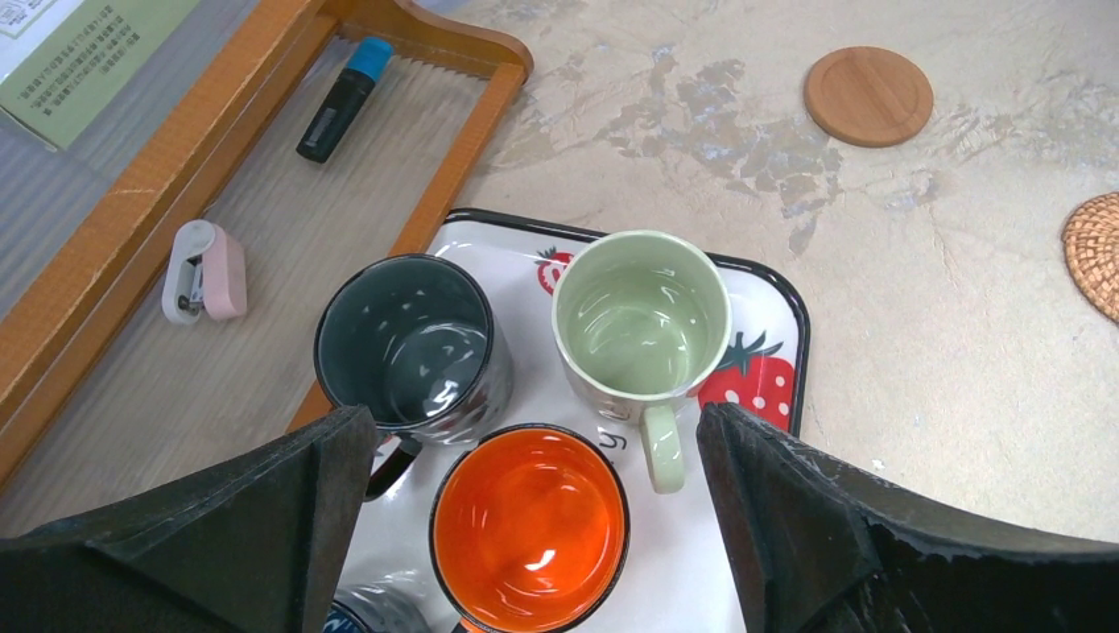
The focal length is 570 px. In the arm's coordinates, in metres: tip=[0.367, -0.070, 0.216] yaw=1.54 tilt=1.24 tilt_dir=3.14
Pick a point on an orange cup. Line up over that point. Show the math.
Orange cup: at (529, 513)
Going straight down, the gripper lands at: (579, 498)
Offset right in the image ≈ -0.029 m
Offset up in the image ≈ -0.008 m
Image right, in the arm's axes = (cos(yaw), sin(yaw)) = (cos(1.54), sin(1.54)) = (0.031, 1.000)
Image up, in the arm's axes = (-sin(yaw), cos(yaw)) = (-1.000, 0.031)
Move = offset right · image right + offset up · image up = -0.029 · (0.031, 1.000) + (-0.008) · (-1.000, 0.031) = (0.007, -0.029) m
New position = tip + move = (0.367, -0.070) + (0.007, -0.029) = (0.374, -0.099) m
Distance to move = √(0.007² + (-0.029)²) = 0.030 m
Lined up to begin with (within 0.02 m)? 0.030 ≥ 0.02, so no
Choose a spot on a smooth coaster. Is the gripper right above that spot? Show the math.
Smooth coaster: at (868, 91)
Going straight down, the gripper lands at: (579, 498)
Offset right in the image ≈ 0.216 m
Offset up in the image ≈ 0.285 m
Image right, in the arm's axes = (cos(yaw), sin(yaw)) = (cos(1.54), sin(1.54)) = (0.031, 1.000)
Image up, in the arm's axes = (-sin(yaw), cos(yaw)) = (-1.000, 0.031)
Move = offset right · image right + offset up · image up = 0.216 · (0.031, 1.000) + 0.285 · (-1.000, 0.031) = (-0.278, 0.225) m
New position = tip + move = (0.367, -0.070) + (-0.278, 0.225) = (0.089, 0.155) m
Distance to move = √((-0.278)² + 0.225²) = 0.358 m
Lined up (within 0.02 m)? 0.358 ≥ 0.02, so no
